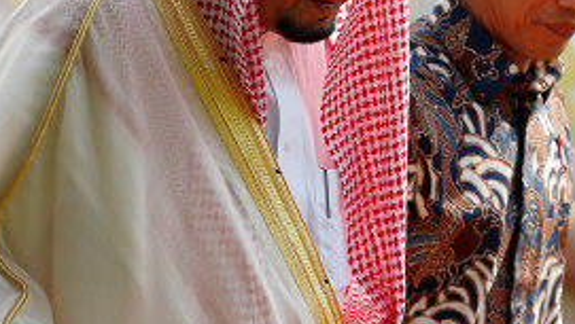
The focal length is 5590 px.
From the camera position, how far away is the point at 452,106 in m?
8.99

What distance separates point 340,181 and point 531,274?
2.63 feet

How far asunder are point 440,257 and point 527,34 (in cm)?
51

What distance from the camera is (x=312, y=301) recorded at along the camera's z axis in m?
7.64

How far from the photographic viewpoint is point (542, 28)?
9158mm

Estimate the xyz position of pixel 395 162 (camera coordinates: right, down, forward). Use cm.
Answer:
(16, 0, 818)

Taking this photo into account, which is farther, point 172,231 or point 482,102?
point 482,102

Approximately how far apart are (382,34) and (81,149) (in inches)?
38.1

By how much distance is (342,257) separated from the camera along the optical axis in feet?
26.8

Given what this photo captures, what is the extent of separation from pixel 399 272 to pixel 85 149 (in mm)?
876

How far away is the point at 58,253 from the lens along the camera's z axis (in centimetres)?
737

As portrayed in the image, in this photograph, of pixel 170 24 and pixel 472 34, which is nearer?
pixel 170 24

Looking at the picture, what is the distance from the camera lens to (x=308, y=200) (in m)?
8.13

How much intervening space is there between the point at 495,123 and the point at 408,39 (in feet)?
0.82

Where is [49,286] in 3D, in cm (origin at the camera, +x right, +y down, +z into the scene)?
(-31, 17, 740)

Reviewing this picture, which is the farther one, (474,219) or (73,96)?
(474,219)

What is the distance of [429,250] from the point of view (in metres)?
8.80

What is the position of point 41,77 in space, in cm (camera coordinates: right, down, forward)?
(-32, -11, 735)

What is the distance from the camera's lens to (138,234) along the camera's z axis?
7391 mm

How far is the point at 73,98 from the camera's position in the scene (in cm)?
737

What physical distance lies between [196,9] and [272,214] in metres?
0.30
